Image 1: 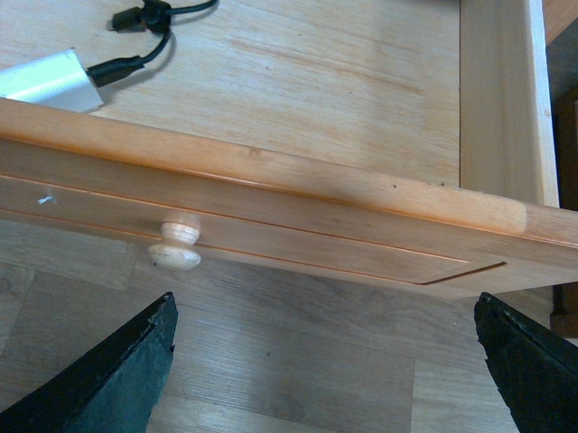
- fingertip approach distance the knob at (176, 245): 2.5 inches.
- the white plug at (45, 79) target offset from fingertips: 5.6 inches left; 1.5 inches up; 5.2 inches forward.
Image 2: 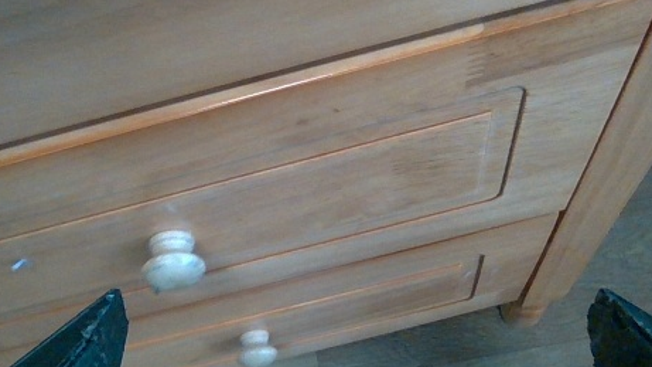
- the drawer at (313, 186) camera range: 8.6 inches.
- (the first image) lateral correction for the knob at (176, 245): Left.
